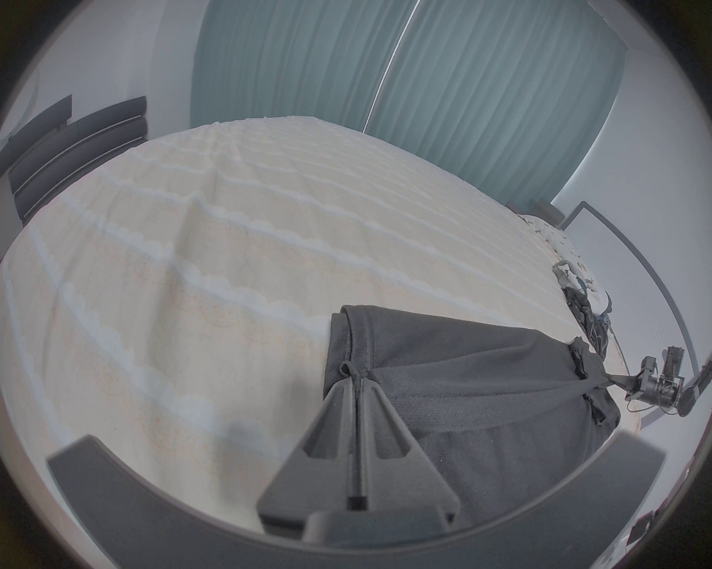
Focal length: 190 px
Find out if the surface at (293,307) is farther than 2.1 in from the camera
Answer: yes
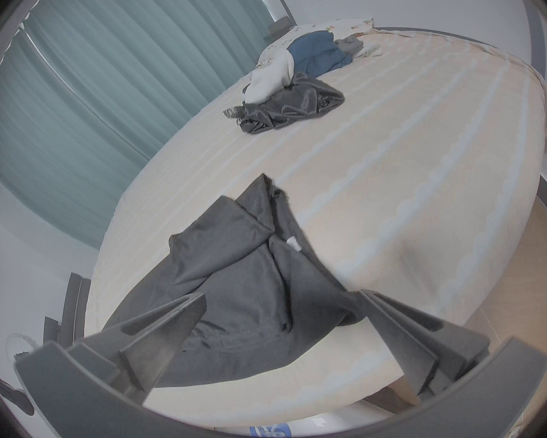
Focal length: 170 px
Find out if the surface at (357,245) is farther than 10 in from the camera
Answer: no
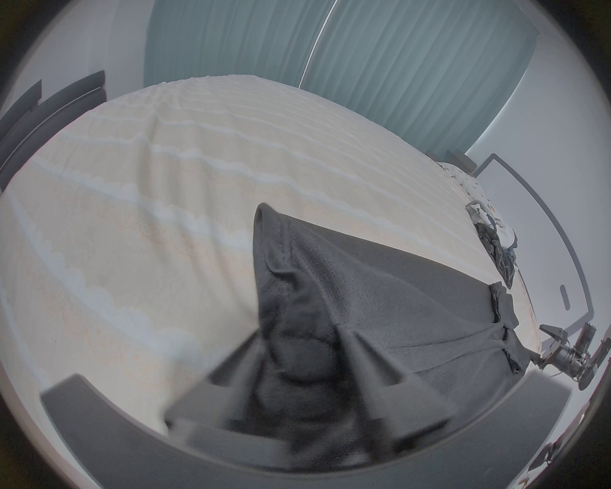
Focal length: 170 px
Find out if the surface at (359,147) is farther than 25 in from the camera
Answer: no
